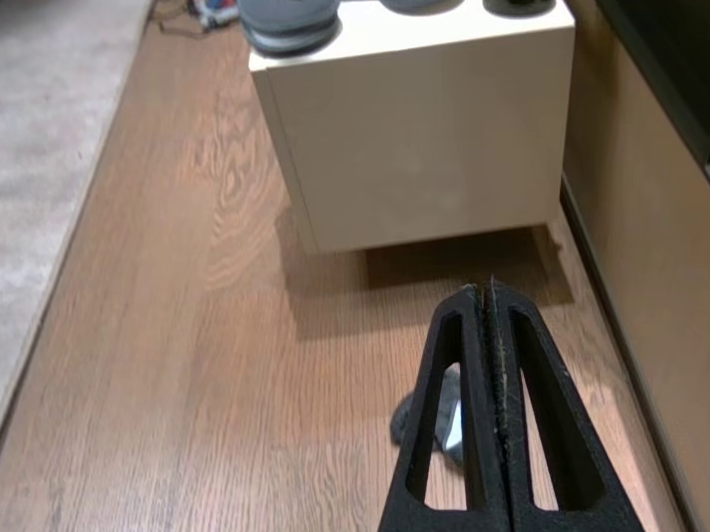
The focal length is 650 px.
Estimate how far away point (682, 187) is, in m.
0.65
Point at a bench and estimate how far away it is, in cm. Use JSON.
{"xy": [410, 140], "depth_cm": 81.3}
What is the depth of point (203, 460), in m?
0.85
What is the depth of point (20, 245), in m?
1.16
